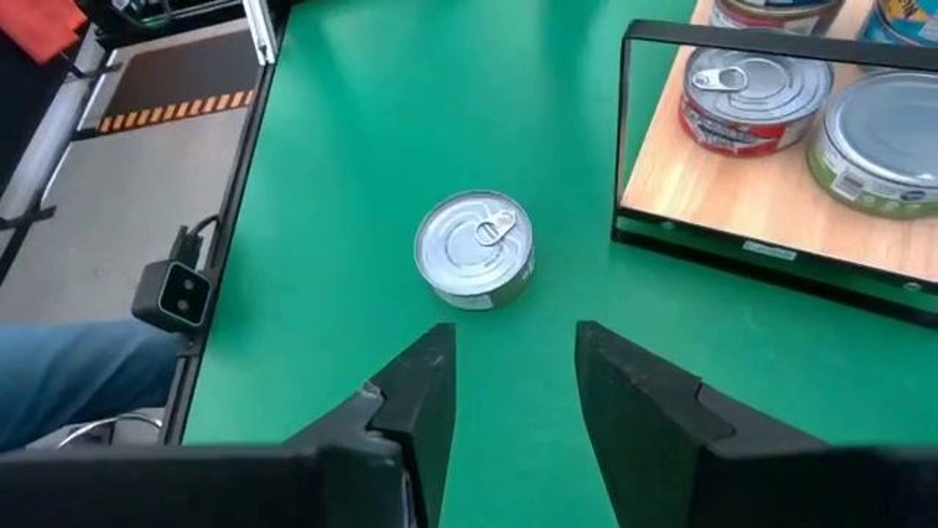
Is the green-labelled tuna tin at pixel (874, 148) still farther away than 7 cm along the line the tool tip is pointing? yep
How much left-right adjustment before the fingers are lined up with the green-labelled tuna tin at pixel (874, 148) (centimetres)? 21.1 cm right
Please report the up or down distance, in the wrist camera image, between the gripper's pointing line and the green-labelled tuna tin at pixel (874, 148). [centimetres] 2.4 cm up
